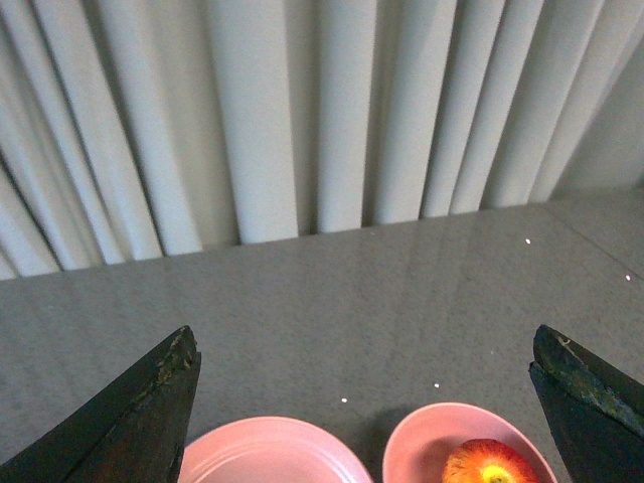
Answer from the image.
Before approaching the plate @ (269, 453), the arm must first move 0.056 m left and 0.271 m down.
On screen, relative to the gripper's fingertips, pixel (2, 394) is lower.
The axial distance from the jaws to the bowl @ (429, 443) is 0.141 m.
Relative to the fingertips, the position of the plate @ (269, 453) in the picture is lower.
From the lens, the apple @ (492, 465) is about 0.313 m away.
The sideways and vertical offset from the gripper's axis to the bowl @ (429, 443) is 0.086 m right and 0.257 m down.
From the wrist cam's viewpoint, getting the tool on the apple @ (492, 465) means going down.
